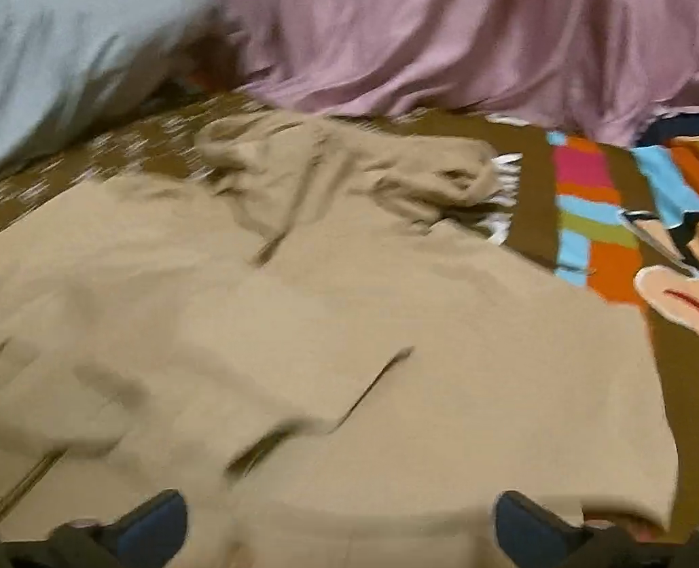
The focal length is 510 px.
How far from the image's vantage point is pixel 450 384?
27.9 cm

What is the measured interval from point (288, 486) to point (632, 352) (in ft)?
0.768

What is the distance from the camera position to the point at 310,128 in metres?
0.473

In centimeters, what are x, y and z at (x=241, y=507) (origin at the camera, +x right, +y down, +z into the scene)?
(-4.8, 9.7, 20.5)

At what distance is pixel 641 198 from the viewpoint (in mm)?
612

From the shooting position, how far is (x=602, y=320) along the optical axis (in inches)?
13.44

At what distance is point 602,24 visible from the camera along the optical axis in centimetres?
89.7

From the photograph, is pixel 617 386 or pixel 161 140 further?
pixel 161 140

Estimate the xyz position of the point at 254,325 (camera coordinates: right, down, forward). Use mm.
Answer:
(-62, 26, 328)

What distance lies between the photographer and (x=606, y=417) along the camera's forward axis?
249 mm

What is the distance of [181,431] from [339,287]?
0.165 m

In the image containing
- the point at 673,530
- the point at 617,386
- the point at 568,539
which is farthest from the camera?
the point at 617,386

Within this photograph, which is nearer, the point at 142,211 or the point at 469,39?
the point at 142,211

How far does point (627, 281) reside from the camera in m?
0.416

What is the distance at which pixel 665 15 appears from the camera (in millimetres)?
849

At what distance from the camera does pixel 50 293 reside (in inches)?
14.15

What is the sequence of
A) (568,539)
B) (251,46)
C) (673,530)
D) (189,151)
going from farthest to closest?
(251,46)
(189,151)
(673,530)
(568,539)

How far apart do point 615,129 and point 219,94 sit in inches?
31.52

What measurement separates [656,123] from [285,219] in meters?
0.877

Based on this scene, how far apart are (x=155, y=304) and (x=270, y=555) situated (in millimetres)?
219

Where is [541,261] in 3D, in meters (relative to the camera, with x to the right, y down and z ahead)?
(0.172, -0.025, 0.436)

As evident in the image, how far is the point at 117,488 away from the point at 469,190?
1.316ft

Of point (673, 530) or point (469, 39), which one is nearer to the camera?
point (673, 530)
